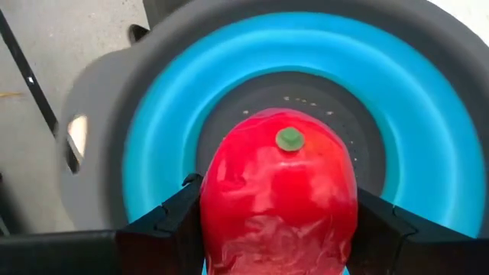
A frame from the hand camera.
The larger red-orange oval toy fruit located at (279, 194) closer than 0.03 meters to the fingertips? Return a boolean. False
